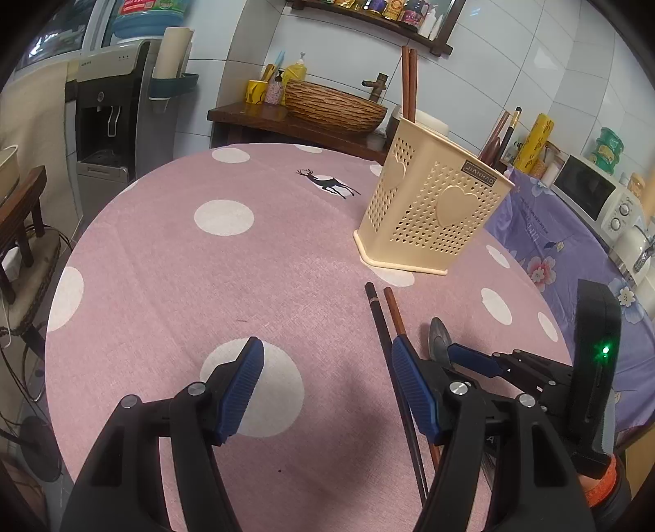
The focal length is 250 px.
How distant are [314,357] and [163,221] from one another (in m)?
0.206

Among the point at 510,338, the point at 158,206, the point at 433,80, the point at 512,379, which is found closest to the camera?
the point at 512,379

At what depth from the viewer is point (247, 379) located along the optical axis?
0.094 m

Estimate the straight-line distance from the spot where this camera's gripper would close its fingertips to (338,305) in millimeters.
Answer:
90

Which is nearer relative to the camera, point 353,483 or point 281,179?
point 353,483

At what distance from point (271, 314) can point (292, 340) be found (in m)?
0.027

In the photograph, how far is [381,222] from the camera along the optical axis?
24.9 cm

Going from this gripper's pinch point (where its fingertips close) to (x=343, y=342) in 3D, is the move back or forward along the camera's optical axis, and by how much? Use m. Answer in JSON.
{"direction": "forward", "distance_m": 0.062}

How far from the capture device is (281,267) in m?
0.230

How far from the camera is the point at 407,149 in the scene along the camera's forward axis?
0.204 meters

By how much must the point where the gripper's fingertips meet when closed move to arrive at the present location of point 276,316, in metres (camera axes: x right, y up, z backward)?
(-0.040, 0.002, -0.060)

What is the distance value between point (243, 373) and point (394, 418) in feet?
0.408

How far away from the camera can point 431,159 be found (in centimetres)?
18.6

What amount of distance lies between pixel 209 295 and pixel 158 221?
0.119 metres

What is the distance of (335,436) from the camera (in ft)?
0.452

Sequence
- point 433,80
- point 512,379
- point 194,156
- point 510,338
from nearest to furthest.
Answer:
point 512,379 < point 510,338 < point 194,156 < point 433,80

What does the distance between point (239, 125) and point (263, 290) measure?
71.1 centimetres

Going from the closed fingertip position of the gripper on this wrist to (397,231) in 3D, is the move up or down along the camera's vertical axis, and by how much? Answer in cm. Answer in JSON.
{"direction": "up", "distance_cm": 7.9}

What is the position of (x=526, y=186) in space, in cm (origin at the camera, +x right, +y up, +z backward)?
(88.8, 39.4, -80.9)

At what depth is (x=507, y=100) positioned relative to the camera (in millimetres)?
813

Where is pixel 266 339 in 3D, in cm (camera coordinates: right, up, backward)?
(-4.5, -4.7, -17.4)

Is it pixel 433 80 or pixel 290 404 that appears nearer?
pixel 290 404

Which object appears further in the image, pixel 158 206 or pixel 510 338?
pixel 510 338

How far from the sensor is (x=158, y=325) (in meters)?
0.148

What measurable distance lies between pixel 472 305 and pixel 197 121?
3.226ft

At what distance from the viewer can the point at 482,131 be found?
97.5 cm

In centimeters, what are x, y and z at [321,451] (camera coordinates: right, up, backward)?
(-0.4, -10.9, -12.8)
